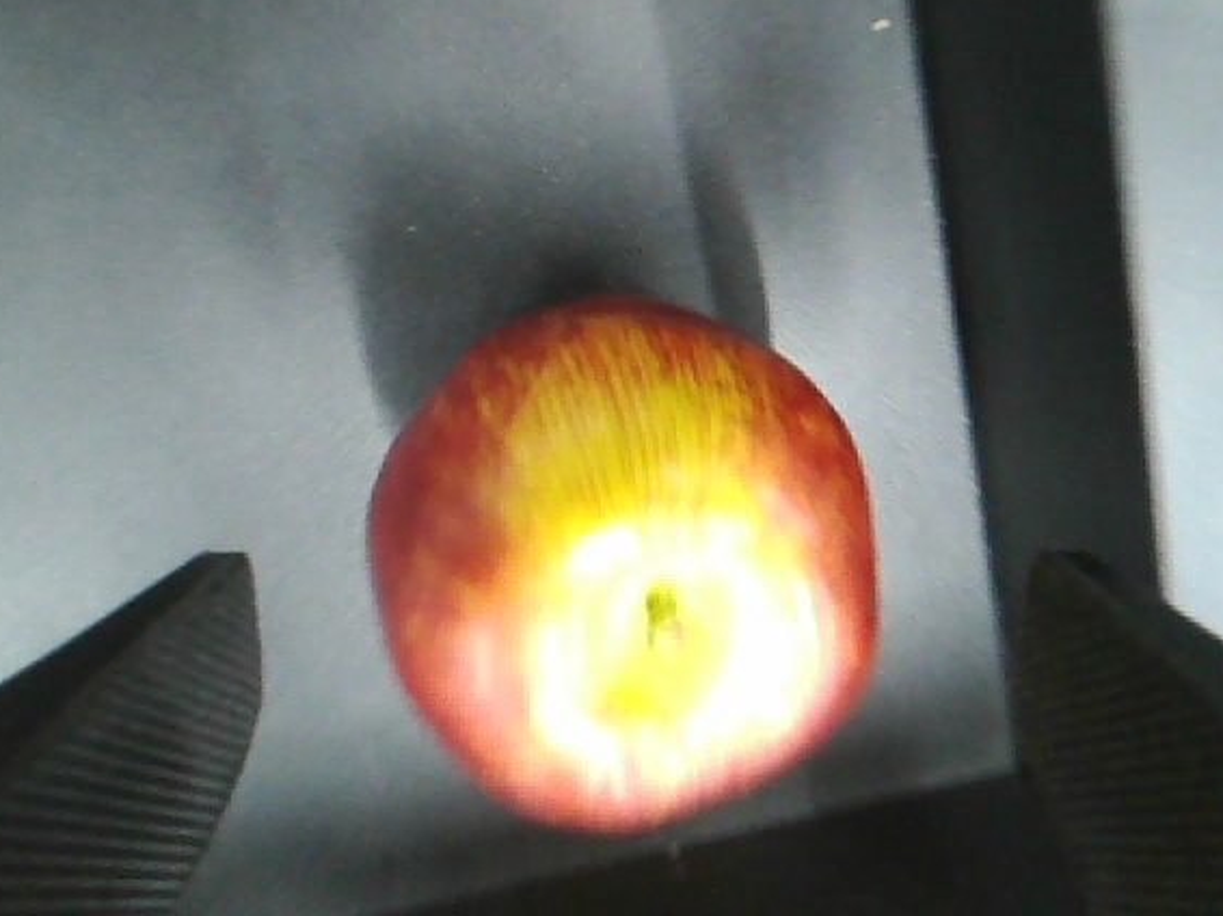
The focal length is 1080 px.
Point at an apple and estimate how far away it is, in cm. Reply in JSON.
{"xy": [621, 517], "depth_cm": 13.8}
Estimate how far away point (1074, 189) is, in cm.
16.3
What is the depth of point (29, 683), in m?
0.088
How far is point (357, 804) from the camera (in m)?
0.223
